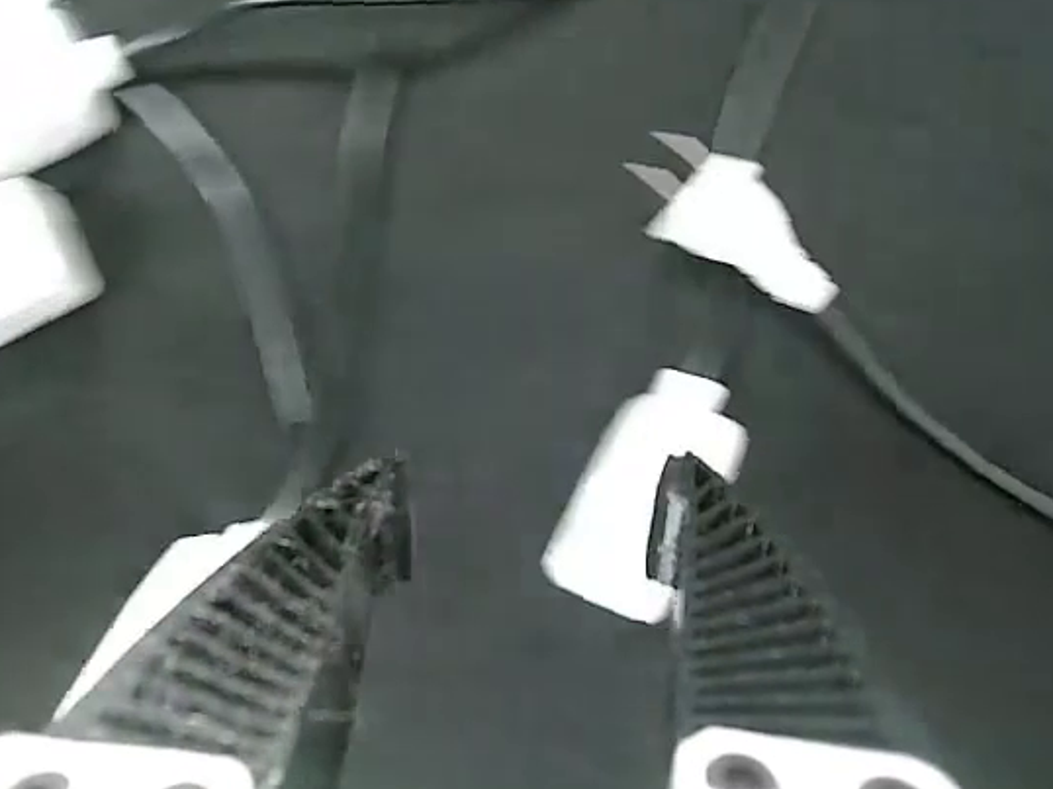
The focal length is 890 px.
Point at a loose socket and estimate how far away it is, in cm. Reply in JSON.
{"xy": [637, 498], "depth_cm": 19.9}
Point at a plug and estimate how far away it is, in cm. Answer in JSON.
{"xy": [734, 224], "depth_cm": 21.2}
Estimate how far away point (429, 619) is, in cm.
21.9
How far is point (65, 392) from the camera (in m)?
0.221
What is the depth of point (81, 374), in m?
0.222
